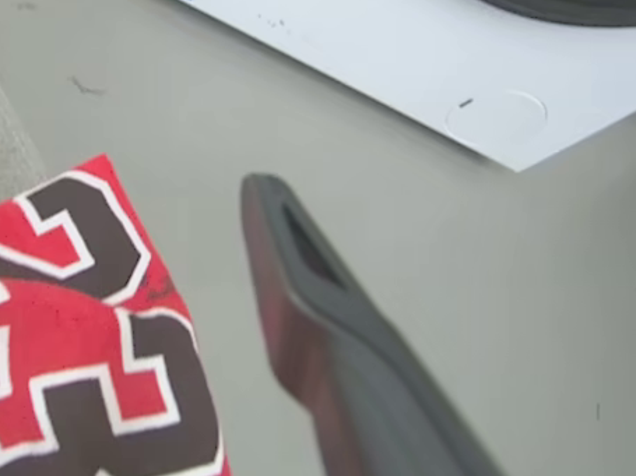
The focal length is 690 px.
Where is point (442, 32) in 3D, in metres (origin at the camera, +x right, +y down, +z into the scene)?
(0.134, -0.230, 0.812)

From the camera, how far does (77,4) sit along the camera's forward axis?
661 mm

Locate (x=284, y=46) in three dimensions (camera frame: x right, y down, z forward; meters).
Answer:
(-0.036, -0.227, 0.819)

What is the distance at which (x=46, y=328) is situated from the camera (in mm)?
141

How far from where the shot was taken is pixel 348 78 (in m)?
0.862

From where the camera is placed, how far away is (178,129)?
65.3 centimetres

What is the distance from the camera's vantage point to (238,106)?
28.36 inches

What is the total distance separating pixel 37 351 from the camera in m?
0.138

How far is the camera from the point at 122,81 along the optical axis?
641 mm

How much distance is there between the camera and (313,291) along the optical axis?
0.290 ft

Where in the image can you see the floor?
(463,331)
